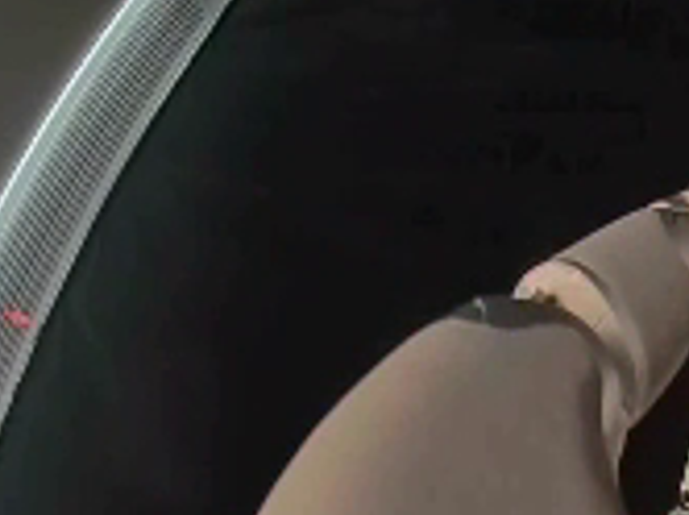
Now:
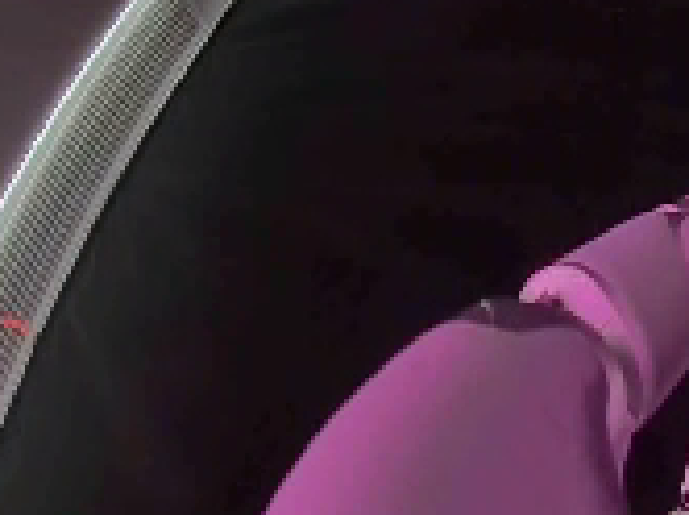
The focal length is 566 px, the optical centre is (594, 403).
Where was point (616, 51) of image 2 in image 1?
[625, 43]
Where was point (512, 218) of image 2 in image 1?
[519, 212]
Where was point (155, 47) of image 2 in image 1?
[159, 37]
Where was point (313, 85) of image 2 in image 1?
[317, 75]
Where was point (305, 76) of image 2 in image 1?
[309, 67]
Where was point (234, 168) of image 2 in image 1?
[237, 159]
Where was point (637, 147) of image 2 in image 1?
[646, 141]
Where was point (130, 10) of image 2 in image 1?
[133, 0]
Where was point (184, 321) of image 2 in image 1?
[186, 315]
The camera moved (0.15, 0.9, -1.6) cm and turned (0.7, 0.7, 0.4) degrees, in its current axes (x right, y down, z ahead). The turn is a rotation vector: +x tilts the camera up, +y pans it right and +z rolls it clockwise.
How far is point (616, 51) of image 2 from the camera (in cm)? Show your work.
Match in image 1: (625, 43)
Lens distortion: too large to triangulate
Depth ≈ 93.1 cm
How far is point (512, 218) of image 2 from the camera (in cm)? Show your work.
Match in image 1: (519, 212)
Lens distortion: too large to triangulate
Depth ≈ 84.3 cm
